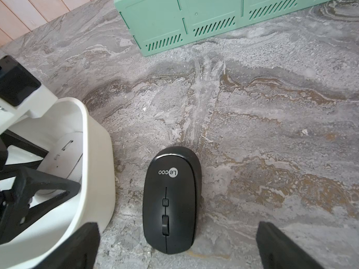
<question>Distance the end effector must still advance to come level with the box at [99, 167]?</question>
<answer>3 in</answer>
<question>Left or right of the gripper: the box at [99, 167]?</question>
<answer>left</answer>
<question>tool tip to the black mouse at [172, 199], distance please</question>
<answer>3 in</answer>
